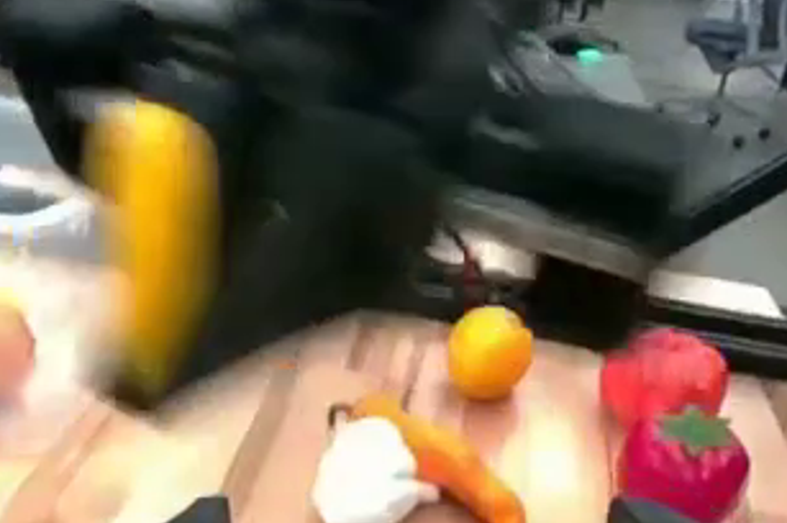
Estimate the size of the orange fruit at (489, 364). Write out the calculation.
Real span ≈ 6.2 cm
Edges: (489, 306), (489, 398)
Span in pixels = 398 - 306 = 92 px
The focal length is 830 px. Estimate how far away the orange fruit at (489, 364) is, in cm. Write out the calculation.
Distance = focal length · real span / span in pixels = 830 · 6.2 / 92 = 55.9 cm
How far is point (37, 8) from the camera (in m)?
0.214
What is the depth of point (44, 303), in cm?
42.4
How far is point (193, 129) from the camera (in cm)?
18.7
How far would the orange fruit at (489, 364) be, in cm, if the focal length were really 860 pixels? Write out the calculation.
Distance = focal length · real span / span in pixels = 860 · 6.2 / 92 = 58.0 cm
